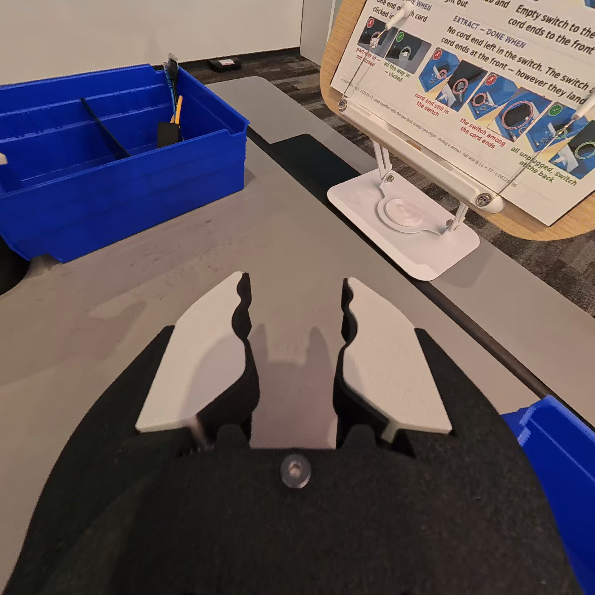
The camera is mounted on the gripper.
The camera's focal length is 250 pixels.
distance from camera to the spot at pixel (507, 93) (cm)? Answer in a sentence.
The range from the camera to the spot at pixel (507, 93) is 20.9cm.

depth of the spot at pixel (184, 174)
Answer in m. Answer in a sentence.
The distance between the lens and the spot at pixel (184, 174) is 0.317m.

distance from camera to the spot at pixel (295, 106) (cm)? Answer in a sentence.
The distance from the camera to the spot at pixel (295, 106) is 57.2cm.

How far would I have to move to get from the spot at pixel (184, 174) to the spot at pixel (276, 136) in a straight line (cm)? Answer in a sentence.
The vector from the spot at pixel (184, 174) to the spot at pixel (276, 136) has a length of 26.8cm.

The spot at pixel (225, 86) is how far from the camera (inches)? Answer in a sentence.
The spot at pixel (225, 86) sits 23.0in from the camera.

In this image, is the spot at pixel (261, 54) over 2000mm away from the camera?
yep

